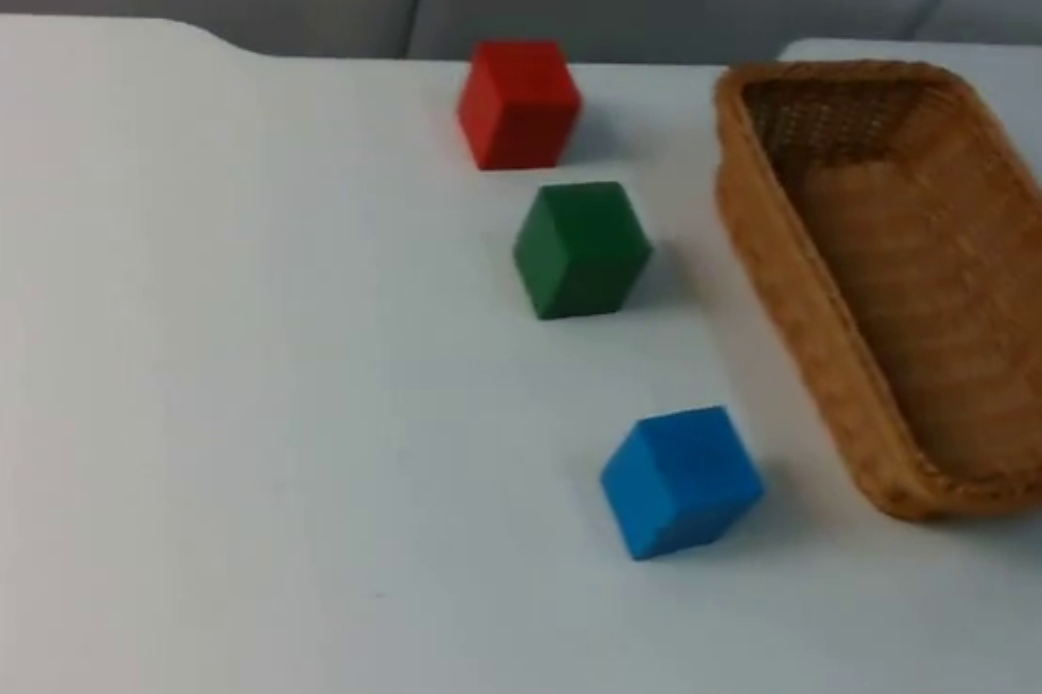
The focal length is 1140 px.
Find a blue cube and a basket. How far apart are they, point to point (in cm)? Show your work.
Blue cube: at (680, 479), depth ≈ 51.6 cm
Basket: at (919, 262), depth ≈ 72.1 cm
Gap across the image ≈ 22.0 cm
Depth gap = 72.1 - 51.6 = 20.5 cm
Total distance = √(gap across the image² + depth gap²) = √(22.0² + 20.5²) = 30.1 cm
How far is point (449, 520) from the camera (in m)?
0.530
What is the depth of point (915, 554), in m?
0.600
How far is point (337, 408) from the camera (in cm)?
54.6
